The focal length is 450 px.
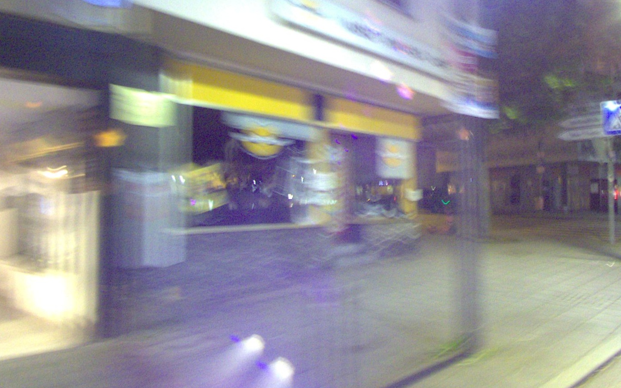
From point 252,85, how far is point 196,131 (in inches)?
292

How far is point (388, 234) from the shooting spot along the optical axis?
9.46 m

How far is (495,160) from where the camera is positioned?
30683 millimetres

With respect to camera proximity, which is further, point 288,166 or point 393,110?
point 393,110

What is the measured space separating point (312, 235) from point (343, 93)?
2.72 m

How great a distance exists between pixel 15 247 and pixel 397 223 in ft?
22.7

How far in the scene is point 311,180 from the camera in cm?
812

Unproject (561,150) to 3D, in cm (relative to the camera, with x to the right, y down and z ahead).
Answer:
(1513, -251, 2646)

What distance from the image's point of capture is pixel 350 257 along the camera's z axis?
837cm

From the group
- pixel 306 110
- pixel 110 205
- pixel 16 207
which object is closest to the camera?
pixel 110 205

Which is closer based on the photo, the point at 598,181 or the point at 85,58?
the point at 85,58

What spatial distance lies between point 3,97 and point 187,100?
214 cm

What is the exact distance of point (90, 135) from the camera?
15.0ft

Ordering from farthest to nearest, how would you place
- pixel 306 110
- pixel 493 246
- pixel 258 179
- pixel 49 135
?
pixel 258 179
pixel 493 246
pixel 306 110
pixel 49 135

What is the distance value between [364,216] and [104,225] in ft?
18.5

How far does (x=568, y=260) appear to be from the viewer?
8.81 meters

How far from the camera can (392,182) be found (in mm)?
10730

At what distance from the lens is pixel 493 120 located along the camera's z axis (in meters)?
11.5

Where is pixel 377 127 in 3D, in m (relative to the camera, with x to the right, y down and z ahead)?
(1.41, -1.35, 9.25)

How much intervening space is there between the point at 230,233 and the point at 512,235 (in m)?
10.1

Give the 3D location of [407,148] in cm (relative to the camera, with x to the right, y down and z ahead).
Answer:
(222, -100, 1007)

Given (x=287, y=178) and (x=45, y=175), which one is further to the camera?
(x=287, y=178)

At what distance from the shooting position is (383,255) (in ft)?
30.8
